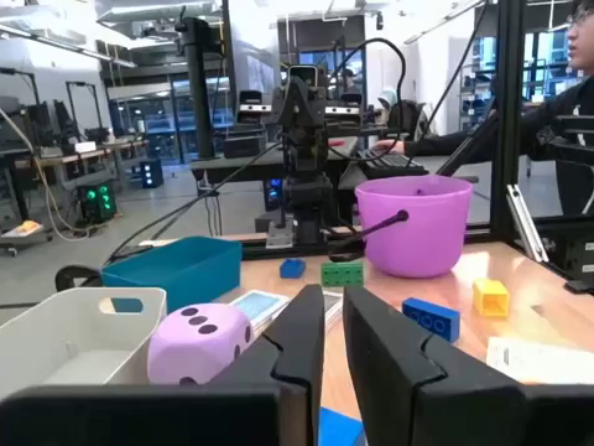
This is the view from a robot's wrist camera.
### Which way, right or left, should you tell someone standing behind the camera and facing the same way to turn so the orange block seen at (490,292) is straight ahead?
right

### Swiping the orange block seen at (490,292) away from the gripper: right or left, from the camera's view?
right

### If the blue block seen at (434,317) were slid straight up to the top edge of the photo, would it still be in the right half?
yes

